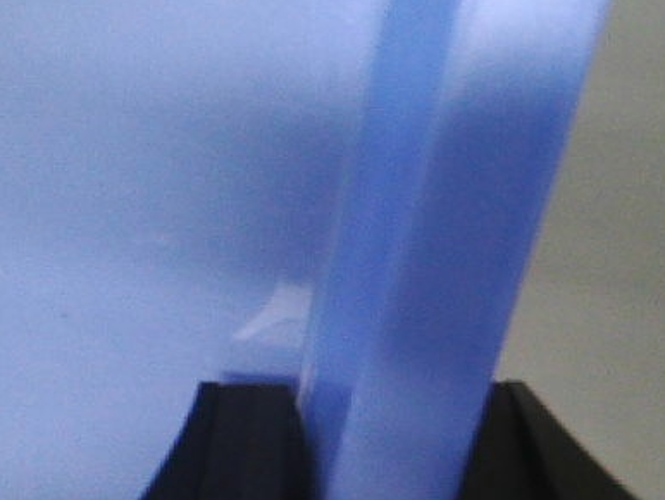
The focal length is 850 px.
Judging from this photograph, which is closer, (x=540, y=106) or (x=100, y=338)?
(x=540, y=106)

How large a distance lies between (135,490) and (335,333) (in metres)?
0.061

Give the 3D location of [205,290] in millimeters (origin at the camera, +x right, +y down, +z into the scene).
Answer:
(-22, 7, 149)

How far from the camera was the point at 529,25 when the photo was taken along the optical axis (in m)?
0.074

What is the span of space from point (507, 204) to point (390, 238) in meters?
0.016

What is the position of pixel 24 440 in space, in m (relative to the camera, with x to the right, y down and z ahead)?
(-0.056, 0.035, 0.159)

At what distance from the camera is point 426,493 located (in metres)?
0.089

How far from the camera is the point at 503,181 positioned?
7.8 centimetres

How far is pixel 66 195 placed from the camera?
144 mm

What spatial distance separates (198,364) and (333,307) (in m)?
0.031

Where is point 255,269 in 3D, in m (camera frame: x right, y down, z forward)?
(-0.013, 0.003, 0.147)

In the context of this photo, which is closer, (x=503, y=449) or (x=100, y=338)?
(x=503, y=449)

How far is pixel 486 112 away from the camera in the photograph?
2.98 inches

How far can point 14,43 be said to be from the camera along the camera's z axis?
0.135 m

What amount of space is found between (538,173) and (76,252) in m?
0.094

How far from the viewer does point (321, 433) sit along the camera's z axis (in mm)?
100

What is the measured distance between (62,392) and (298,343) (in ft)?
0.145

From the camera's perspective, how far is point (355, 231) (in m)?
0.137

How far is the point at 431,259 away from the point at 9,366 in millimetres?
101

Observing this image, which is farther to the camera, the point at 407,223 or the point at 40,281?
the point at 40,281

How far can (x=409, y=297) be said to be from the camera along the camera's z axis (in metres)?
0.085
